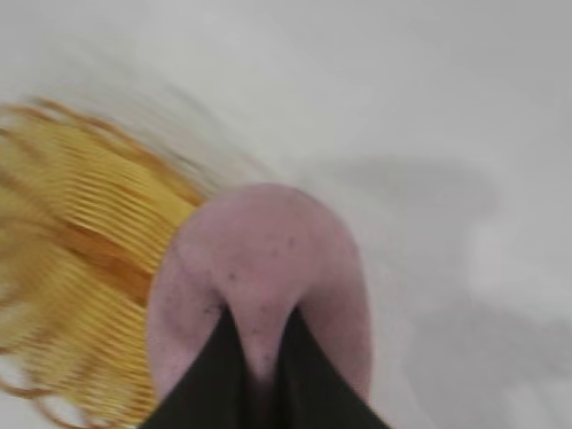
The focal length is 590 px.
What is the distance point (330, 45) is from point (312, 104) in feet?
0.089

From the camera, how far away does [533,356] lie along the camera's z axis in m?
0.239

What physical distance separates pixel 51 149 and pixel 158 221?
67 mm

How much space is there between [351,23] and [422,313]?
127mm

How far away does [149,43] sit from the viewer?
0.279 m

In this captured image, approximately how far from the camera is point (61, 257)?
278 mm

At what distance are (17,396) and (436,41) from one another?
9.78 inches

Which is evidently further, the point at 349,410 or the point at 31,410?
the point at 31,410

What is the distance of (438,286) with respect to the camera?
0.246 metres

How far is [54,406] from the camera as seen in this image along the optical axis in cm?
27.5

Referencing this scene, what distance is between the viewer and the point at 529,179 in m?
0.240

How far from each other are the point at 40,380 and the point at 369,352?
0.154m

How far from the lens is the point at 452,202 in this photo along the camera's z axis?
245 millimetres

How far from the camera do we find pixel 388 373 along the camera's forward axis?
251 mm

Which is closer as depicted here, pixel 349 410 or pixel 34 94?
pixel 349 410

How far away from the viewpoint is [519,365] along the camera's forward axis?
24.0cm

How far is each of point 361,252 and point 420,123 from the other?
0.060 meters

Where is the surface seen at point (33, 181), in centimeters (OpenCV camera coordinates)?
(-12.3, -1.6, 28.4)

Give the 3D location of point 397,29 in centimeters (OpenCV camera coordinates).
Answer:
(4.7, -7.9, 25.1)

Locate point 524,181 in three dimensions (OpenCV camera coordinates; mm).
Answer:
(95, -13, 241)
